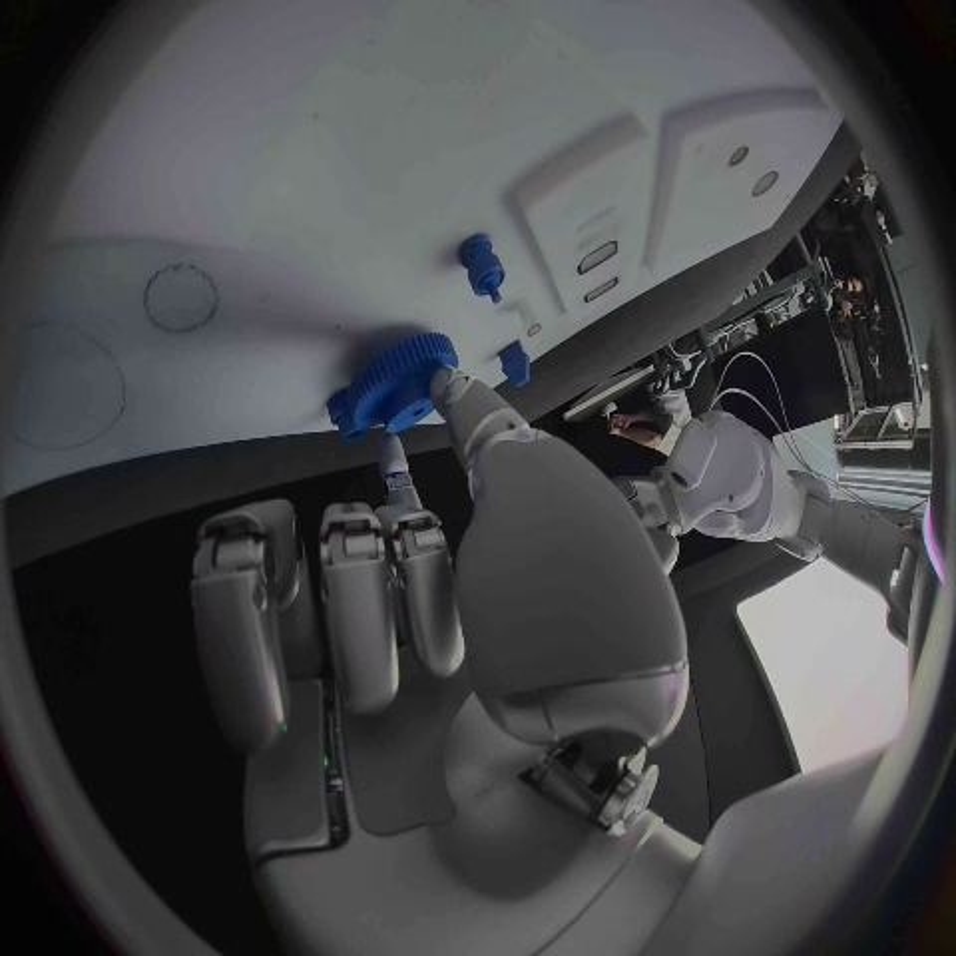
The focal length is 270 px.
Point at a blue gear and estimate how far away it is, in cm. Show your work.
Position in the image: (393, 389)
Endpoints: (338, 427), (452, 351)
Span in pixels = sqrt((452 - 338)^2 + (427 - 351)^2) = 137 px
Real span ≈ 6.9 cm
Distance from the camera = focal length * real span / span in pixels = 270 * 6.9 / 137 = 13.6 cm
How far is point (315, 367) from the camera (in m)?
0.104
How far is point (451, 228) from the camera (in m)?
0.074
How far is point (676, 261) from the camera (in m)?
0.132
